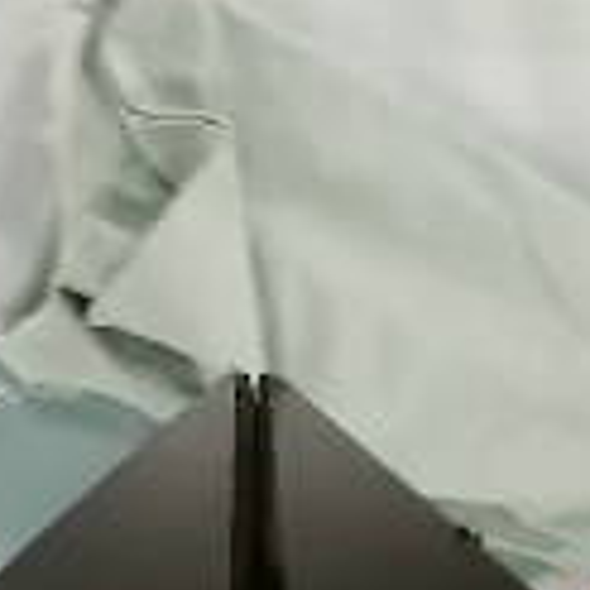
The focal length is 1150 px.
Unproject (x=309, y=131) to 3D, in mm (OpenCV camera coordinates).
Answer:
(6, -69, 488)

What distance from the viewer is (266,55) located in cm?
48.4

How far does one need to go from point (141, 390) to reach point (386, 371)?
110mm

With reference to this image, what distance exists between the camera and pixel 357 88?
1.654 feet

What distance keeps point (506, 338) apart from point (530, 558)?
0.316 ft

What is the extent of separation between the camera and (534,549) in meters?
0.51

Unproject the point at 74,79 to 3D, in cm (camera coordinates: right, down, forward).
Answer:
(-8.5, -8.3, 44.0)

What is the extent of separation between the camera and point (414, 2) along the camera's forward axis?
0.53m

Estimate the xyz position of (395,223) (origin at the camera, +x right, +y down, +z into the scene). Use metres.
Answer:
(0.044, -0.031, 0.501)

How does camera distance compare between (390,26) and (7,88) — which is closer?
(7,88)

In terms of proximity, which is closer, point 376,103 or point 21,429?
point 21,429

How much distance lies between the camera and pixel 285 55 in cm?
48.9

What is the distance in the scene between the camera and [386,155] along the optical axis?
50.6cm

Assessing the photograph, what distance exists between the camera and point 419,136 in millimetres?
516

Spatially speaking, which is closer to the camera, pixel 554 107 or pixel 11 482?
pixel 11 482

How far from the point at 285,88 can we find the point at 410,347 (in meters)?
0.12

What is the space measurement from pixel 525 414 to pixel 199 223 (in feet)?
0.58

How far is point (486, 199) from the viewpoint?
52.9 cm

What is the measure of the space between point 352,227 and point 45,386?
150 mm

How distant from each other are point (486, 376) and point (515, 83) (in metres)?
0.14

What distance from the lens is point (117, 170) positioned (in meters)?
0.44
